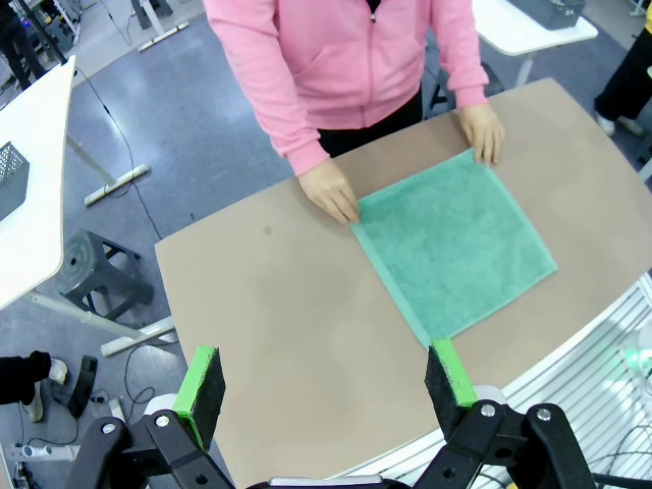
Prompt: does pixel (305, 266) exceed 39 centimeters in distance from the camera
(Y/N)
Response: Y

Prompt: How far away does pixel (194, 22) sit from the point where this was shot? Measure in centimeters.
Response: Approximately 271.8 centimeters

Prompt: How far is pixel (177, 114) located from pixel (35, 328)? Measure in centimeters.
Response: Approximately 165.5 centimeters

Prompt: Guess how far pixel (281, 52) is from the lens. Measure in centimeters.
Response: Approximately 65.0 centimeters

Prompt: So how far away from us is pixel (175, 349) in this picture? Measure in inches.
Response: Approximately 63.3 inches

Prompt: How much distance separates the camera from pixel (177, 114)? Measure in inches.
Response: Approximately 86.8 inches

